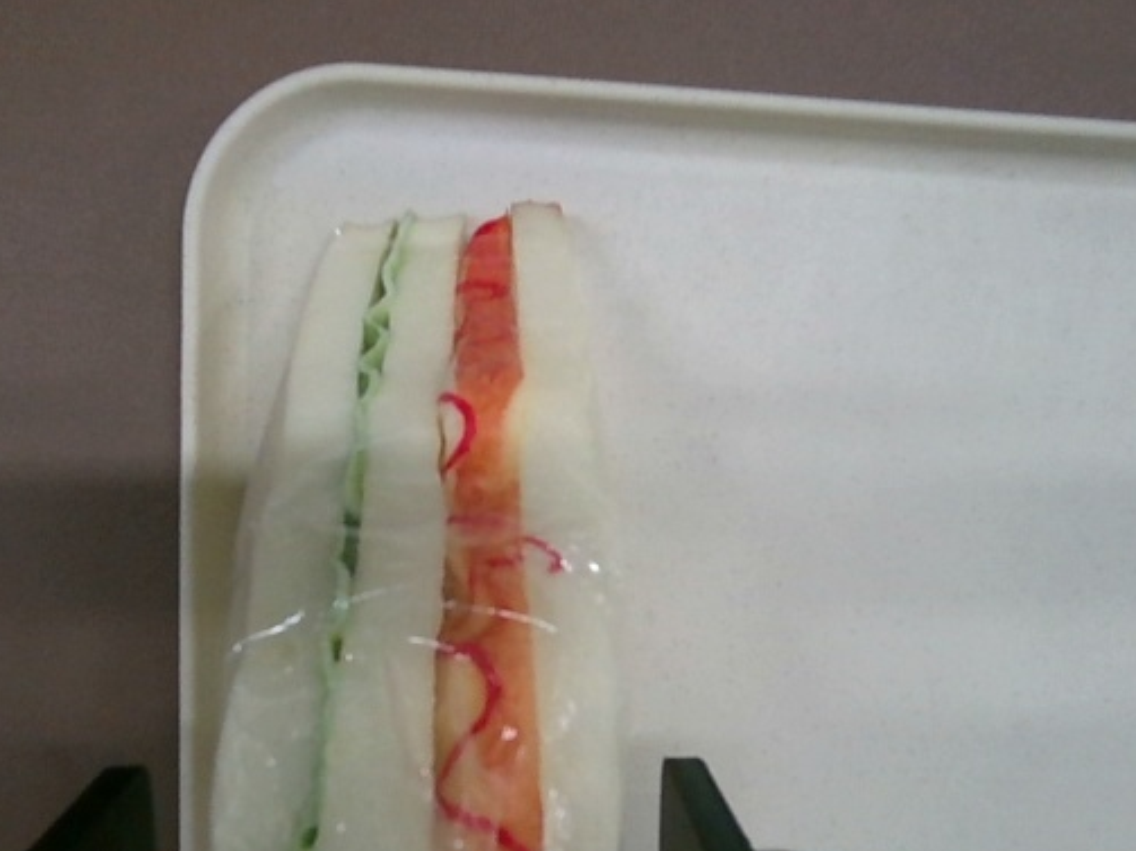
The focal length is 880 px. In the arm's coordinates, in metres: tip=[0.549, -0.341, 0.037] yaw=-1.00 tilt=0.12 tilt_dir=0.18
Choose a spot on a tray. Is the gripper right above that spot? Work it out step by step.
Tray: at (888, 400)
Going straight down, the gripper lands at: (467, 780)
Gap right in the picture ≈ 0.095 m
Gap up in the picture ≈ 0.072 m
Picture right, in the arm's axes = (cos(yaw), sin(yaw)) = (cos(-1.00), sin(-1.00)) = (0.540, -0.841)
Picture up, in the arm's axes = (-sin(yaw), cos(yaw)) = (0.841, 0.540)
Move = gap right × picture right + gap up × picture up = 0.095 × (0.540, -0.841) + 0.072 × (0.841, 0.540) = (0.112, -0.041) m
New position = tip + move = (0.549, -0.341) + (0.112, -0.041) = (0.661, -0.382) m
Distance to move = √(0.112² + (-0.041)²) = 0.119 m
Lined up (within 0.02 m)? 0.119 ≥ 0.02, so no
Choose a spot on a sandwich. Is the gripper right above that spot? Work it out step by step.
Sandwich: at (418, 621)
Going straight down, the gripper lands at: (467, 780)
Gap right in the picture ≈ -0.006 m
Gap up in the picture ≈ 0.037 m
Picture right, in the arm's axes = (cos(yaw), sin(yaw)) = (cos(-1.00), sin(-1.00)) = (0.540, -0.841)
Picture up, in the arm's axes = (-sin(yaw), cos(yaw)) = (0.841, 0.540)
Move = gap right × picture right + gap up × picture up = -0.006 × (0.540, -0.841) + 0.037 × (0.841, 0.540) = (0.028, 0.025) m
New position = tip + move = (0.549, -0.341) + (0.028, 0.025) = (0.577, -0.316) m
Distance to move = √(0.028² + 0.025²) = 0.038 m
Lined up (within 0.02 m)? 0.038 ≥ 0.02, so no
